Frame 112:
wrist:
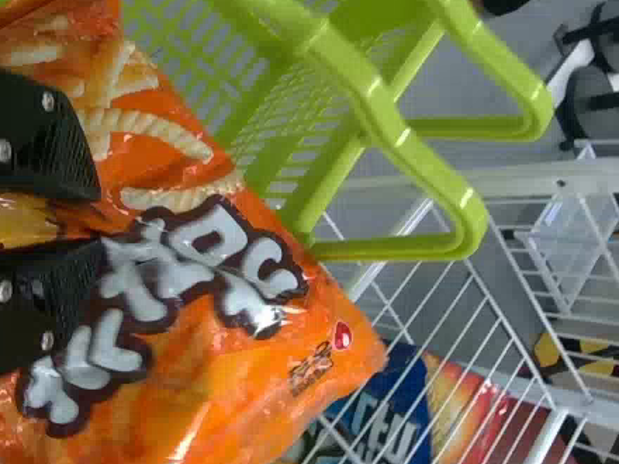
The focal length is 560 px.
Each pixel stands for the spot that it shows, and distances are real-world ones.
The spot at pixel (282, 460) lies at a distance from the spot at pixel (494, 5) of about 1.7 meters.
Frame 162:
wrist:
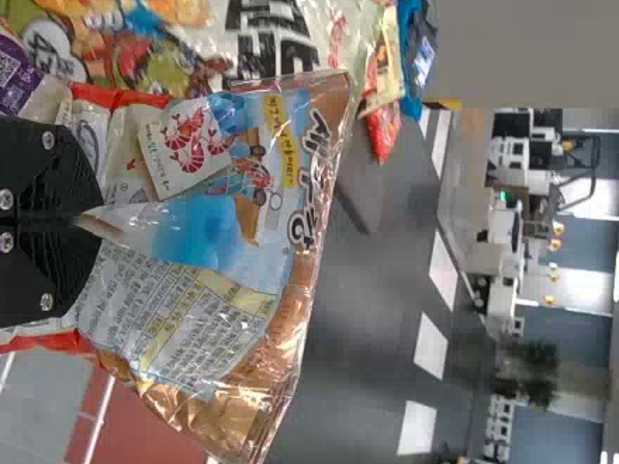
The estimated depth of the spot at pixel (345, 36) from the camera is 0.3 meters.
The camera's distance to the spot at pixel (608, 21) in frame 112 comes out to 2.2 meters.
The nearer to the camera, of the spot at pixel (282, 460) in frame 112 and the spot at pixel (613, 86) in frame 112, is the spot at pixel (282, 460) in frame 112.
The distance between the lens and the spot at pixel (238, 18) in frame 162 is 0.3 meters.
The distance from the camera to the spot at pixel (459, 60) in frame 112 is 1.8 meters.
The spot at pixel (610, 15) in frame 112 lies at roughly 2.4 meters from the camera.
